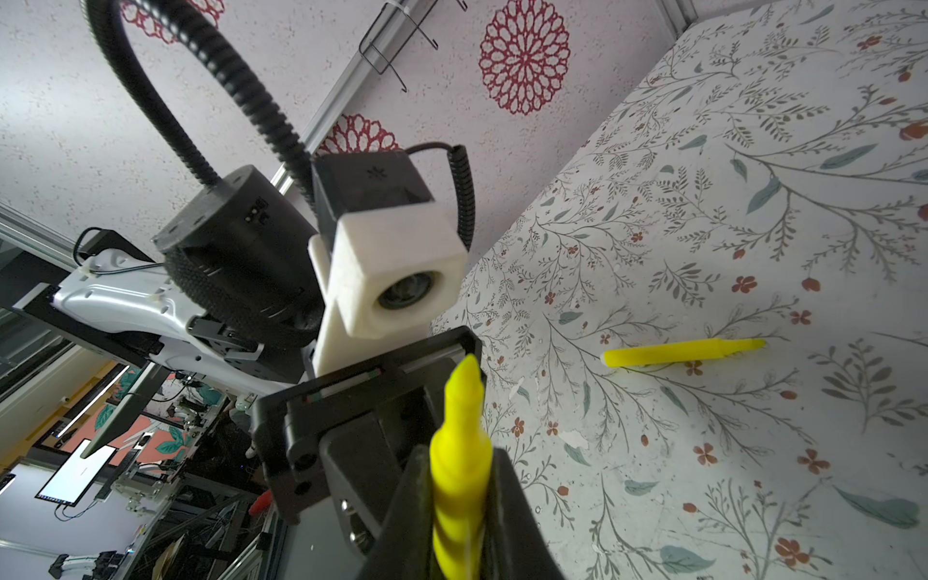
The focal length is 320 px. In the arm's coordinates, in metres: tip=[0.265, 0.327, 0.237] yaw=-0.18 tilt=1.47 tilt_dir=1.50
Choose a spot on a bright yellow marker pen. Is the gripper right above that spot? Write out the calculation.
Bright yellow marker pen: pixel (462, 448)
Spot straight below the gripper: below the image
Offset right in the image ≈ 0.021 m
Offset up in the image ≈ -0.011 m, ignoring height (the point only appears above the landing spot because of the viewpoint)
Image right, in the arm's axes = (cos(yaw), sin(yaw)) = (cos(-0.18), sin(-0.18)) = (0.984, -0.179)
Image up, in the arm's axes = (-sin(yaw), cos(yaw)) = (0.179, 0.984)
Move = offset right · image right + offset up · image up = 0.021 · (0.984, -0.179) + (-0.011) · (0.179, 0.984) = (0.019, -0.015) m
New position = tip + move = (0.265, 0.327) + (0.019, -0.015) = (0.284, 0.312) m
Distance to move = √(0.019² + (-0.015)²) = 0.024 m
Lined up (within 0.02 m)? 0.024 ≥ 0.02, so no
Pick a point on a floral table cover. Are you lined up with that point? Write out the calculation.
Floral table cover: pixel (732, 216)
Spot straight below the gripper: below the image
Offset right in the image ≈ 0.162 m
Offset up in the image ≈ 0.246 m
Image right, in the arm's axes = (cos(yaw), sin(yaw)) = (cos(-0.18), sin(-0.18)) = (0.984, -0.179)
Image up, in the arm's axes = (-sin(yaw), cos(yaw)) = (0.179, 0.984)
Move = offset right · image right + offset up · image up = 0.162 · (0.984, -0.179) + 0.246 · (0.179, 0.984) = (0.203, 0.213) m
New position = tip + move = (0.265, 0.327) + (0.203, 0.213) = (0.468, 0.540) m
Distance to move = √(0.203² + 0.213²) = 0.294 m
Lined up (within 0.02 m)? 0.294 ≥ 0.02, so no
